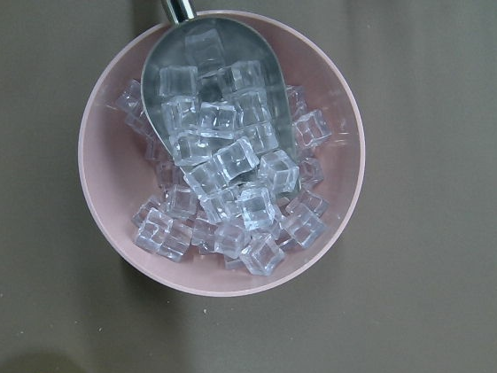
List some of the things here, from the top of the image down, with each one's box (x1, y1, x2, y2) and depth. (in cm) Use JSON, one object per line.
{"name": "metal ice scoop", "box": [141, 0, 296, 159], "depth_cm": 28.2}
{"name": "pink bowl", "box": [79, 11, 365, 297], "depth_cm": 32.9}
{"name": "clear ice cube", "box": [184, 28, 225, 75], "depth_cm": 29.0}
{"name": "clear ice cube", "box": [217, 60, 265, 98], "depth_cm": 29.2}
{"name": "clear ice cube", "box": [159, 65, 198, 97], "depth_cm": 29.4}
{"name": "clear ice cube", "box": [161, 96, 198, 135], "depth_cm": 29.6}
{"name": "clear ice cube", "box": [198, 102, 237, 139], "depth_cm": 29.5}
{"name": "clear ice cube", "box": [293, 109, 331, 147], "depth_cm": 33.0}
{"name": "clear ice cube", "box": [169, 131, 213, 167], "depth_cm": 29.6}
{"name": "clear ice cube", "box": [213, 137, 260, 182], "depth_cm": 29.1}
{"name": "clear ice cube", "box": [259, 150, 299, 194], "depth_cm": 29.4}
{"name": "clear ice cube", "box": [184, 159, 227, 198], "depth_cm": 29.6}
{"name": "clear ice cube", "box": [166, 184, 198, 220], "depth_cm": 32.6}
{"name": "clear ice cube", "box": [238, 188, 276, 230], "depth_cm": 29.6}
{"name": "clear ice cube", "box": [285, 189, 329, 217], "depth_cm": 31.7}
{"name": "clear ice cube", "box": [282, 203, 326, 249], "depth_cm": 30.7}
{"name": "clear ice cube", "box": [135, 208, 173, 253], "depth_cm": 31.4}
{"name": "clear ice cube", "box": [214, 221, 251, 259], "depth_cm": 30.3}
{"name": "clear ice cube", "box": [239, 235, 285, 276], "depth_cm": 30.4}

